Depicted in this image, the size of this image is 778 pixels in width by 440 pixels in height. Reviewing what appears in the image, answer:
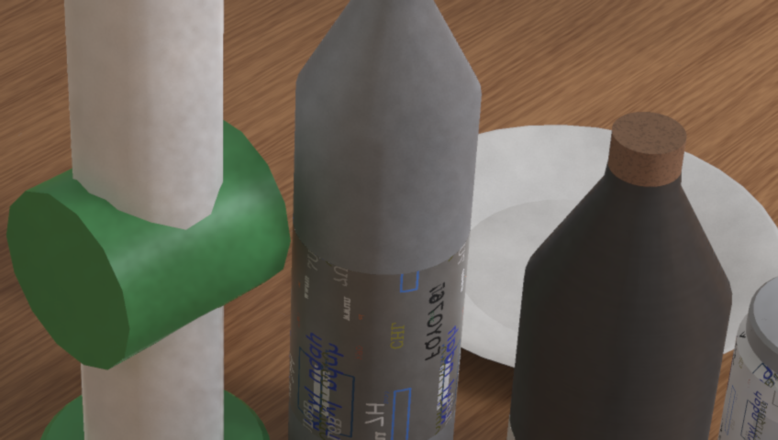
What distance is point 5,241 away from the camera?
131.1 centimetres

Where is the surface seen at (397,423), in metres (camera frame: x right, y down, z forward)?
(0.004, 0.103, 1.111)

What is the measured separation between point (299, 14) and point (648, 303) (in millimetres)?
688

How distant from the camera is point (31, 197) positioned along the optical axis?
39.61 inches

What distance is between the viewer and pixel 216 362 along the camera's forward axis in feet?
3.519

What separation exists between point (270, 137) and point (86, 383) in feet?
1.199

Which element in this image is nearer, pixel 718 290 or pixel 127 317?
pixel 718 290

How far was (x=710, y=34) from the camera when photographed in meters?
1.535

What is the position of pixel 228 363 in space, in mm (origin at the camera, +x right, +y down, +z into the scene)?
(-90, 80, 1231)

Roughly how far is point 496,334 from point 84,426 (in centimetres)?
26.0

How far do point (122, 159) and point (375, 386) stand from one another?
0.196 metres

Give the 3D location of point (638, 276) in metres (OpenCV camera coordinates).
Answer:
(0.100, 0.023, 0.887)

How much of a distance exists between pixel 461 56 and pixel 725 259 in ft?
1.129

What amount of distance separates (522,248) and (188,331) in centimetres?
33.2

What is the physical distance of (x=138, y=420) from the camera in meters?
1.066

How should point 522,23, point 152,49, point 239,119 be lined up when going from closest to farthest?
point 152,49 → point 239,119 → point 522,23

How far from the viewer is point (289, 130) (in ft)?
4.651

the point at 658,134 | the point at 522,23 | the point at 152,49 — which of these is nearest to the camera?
the point at 658,134

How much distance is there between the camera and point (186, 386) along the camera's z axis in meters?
1.061

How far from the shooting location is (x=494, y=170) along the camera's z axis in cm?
136.8

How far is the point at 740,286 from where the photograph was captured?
128.5 centimetres

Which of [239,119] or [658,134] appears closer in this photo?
[658,134]
